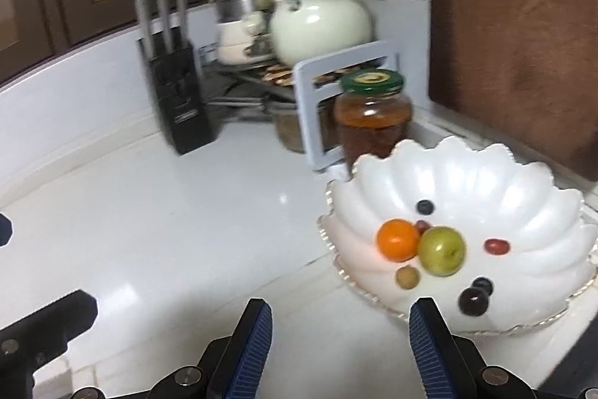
Do you know how wide the green fruit is?
A) 1.9 inches B) 0.5 inches C) 1.2 inches D) 0.8 inches
A
What depth does the camera see the green fruit at?
A) 24.7 inches B) 6.7 inches C) 12.9 inches
C
